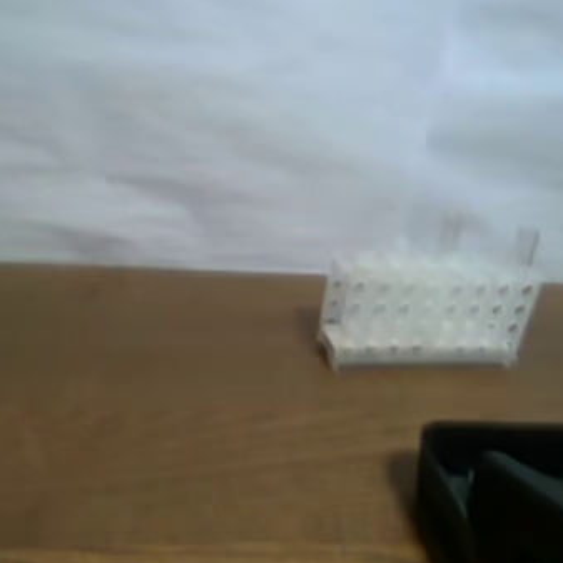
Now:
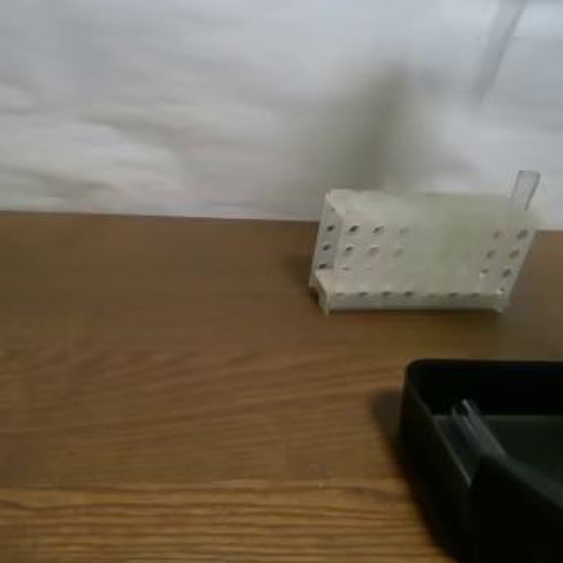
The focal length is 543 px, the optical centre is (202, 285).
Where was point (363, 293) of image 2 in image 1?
[371, 348]
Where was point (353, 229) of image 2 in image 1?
[359, 286]
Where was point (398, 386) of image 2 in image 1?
[413, 448]
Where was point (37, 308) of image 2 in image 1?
[54, 362]
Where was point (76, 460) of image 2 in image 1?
[91, 520]
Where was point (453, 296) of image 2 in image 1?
[465, 353]
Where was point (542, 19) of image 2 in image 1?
[542, 84]
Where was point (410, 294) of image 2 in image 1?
[417, 349]
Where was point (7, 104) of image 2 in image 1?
[29, 163]
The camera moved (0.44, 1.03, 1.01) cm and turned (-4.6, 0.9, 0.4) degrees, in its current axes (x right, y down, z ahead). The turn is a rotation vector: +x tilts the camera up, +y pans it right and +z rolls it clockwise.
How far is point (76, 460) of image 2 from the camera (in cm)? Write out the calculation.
Match in image 1: (91, 520)
Lens distortion: small
With the camera's turn undone = (91, 520) rotated by (4.6, -0.9, -0.4) degrees = (87, 471)
Disparity in x = 87 - 76 = 11 px
Pixels from centre = 87 - 202 = -115 px
Depth = (focal length * move right - pixels from centre * move ahead) / disparity = (543 * 0.44 - (-115) * 1.01) / 11 = (238.92 - (-116.15)) / 11 = 355.07 / 11 = 32.3 cm
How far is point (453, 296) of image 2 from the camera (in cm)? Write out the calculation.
Match in image 1: (465, 353)
Lens distortion: small
With the camera's turn undone = (465, 353) rotated by (4.6, -0.9, -0.4) degrees = (453, 307)
Disparity in y = 307 - 296 = 11 px
Pixels from centre = 307 - 285 = 22 px
Depth = (focal length * move down - pixels from centre * move ahead) / disparity = (543 * 1.03 - 22 * 1.01) / 11 = (559.29 - 22.22) / 11 = 537.07 / 11 = 48.8 cm
